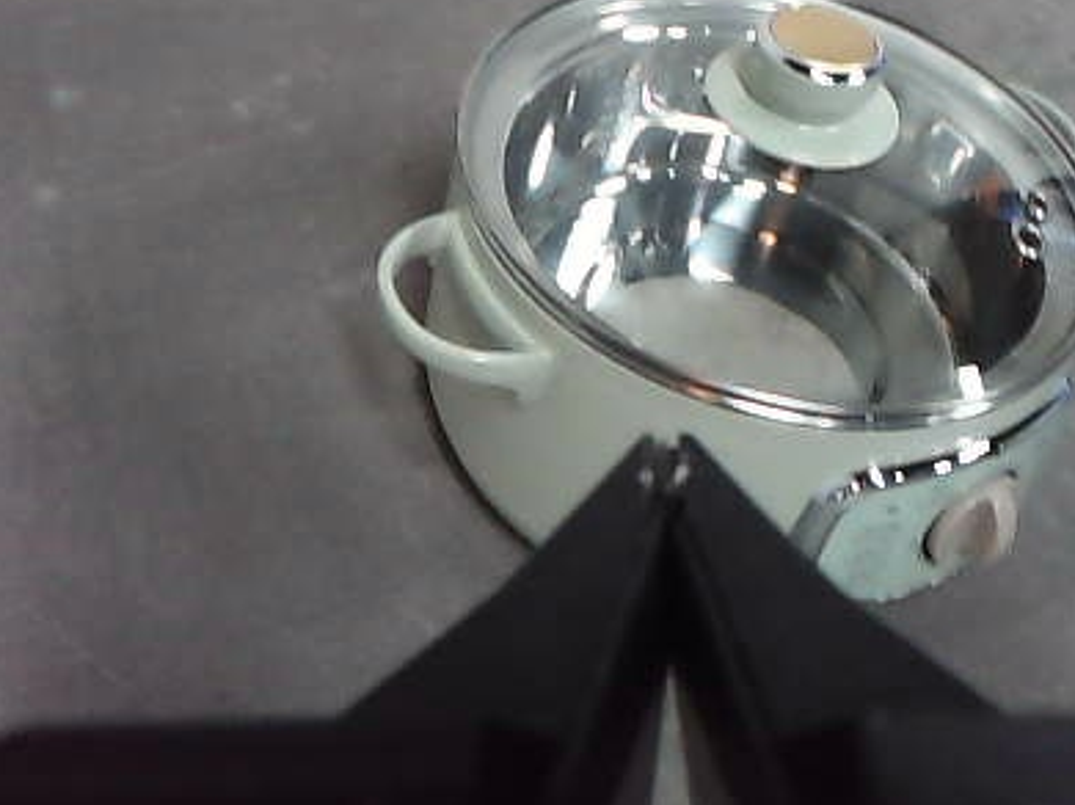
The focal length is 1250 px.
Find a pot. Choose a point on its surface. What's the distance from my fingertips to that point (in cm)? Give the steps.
Where the fingertips would meet: at (664, 477), depth ≈ 13.3 cm
Pot: at (756, 290), depth ≈ 56.9 cm
Ahead = object depth − fingertip depth = 56.9 − 13.3 = 43.6 cm
Right of the fingertips ≈ 4.2 cm
Down from the fingertips ≈ 0.3 cm
Total distance = √(ahead² + right² + down²) = √(43.6² + 4.2² + 0.3²) = 43.8 cm
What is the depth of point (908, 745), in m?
0.056
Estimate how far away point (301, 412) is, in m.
0.504
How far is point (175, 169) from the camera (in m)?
0.590
